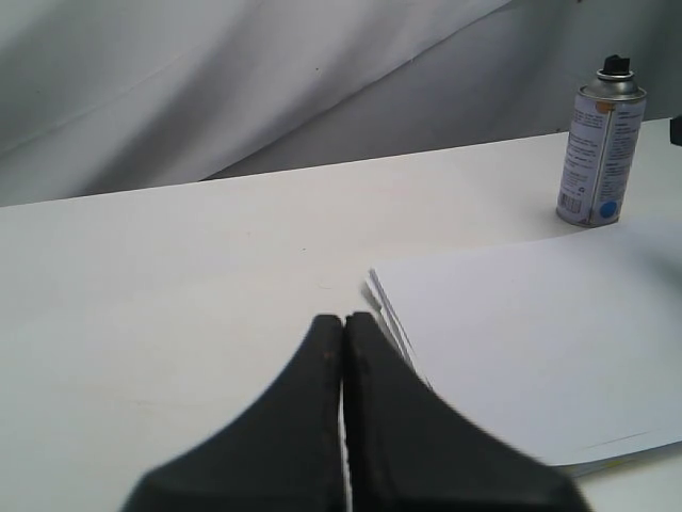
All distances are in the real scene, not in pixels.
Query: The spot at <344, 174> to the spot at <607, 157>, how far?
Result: Roughly 33.0 centimeters in a straight line.
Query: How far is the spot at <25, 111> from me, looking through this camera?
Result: Approximately 86.3 centimeters.
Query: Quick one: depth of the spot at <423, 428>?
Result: I'd estimate 7.1 centimeters.
